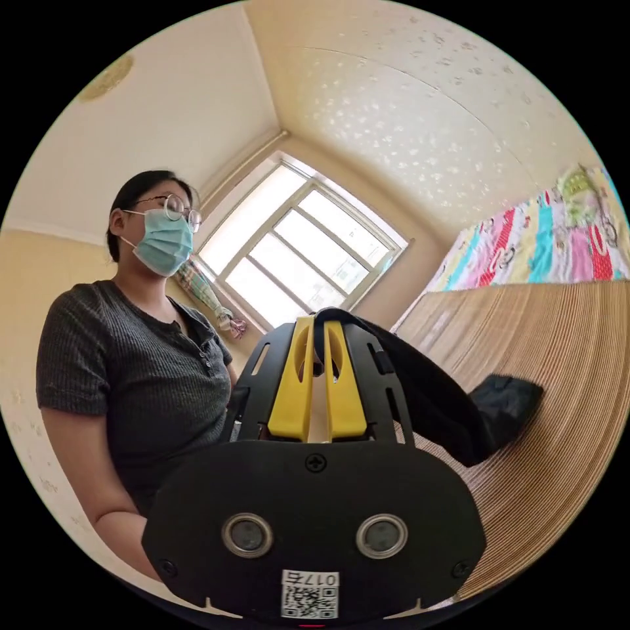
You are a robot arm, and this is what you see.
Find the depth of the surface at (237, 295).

204 cm.

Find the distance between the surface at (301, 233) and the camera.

198 cm.

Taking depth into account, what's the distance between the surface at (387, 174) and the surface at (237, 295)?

209 cm.

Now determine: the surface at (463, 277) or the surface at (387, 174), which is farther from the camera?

The surface at (387, 174).

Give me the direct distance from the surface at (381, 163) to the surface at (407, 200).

45 cm.

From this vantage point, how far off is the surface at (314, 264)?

197 cm.

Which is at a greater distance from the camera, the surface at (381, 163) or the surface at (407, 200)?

The surface at (407, 200).

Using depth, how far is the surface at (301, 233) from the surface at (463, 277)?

170 cm.

